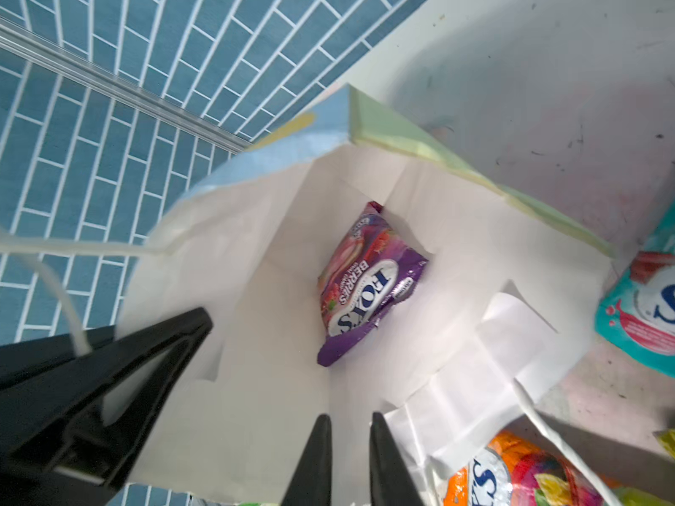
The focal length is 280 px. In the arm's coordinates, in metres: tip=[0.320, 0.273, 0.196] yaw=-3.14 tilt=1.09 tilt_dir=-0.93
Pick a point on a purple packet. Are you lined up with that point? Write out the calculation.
Purple packet: at (371, 275)
Spot straight below the gripper: (533, 395)
Error right in the picture ≈ -0.090 m
Error up in the picture ≈ 0.090 m
Picture right, in the arm's axes = (cos(yaw), sin(yaw)) = (cos(-3.14), sin(-3.14)) = (-1.000, -0.002)
Picture up, in the arm's axes = (-sin(yaw), cos(yaw)) = (0.002, -1.000)
Move = error right * picture right + error up * picture up = -0.090 * (-1.000, -0.002) + 0.090 * (0.002, -1.000) = (0.090, -0.090) m
Goal = tip + move = (0.320, 0.273) + (0.090, -0.090) = (0.410, 0.183) m
Distance to move = sqrt(0.090^2 + (-0.090)^2) = 0.127 m
Lined up (within 0.02 m)? 0.127 >= 0.02, so no
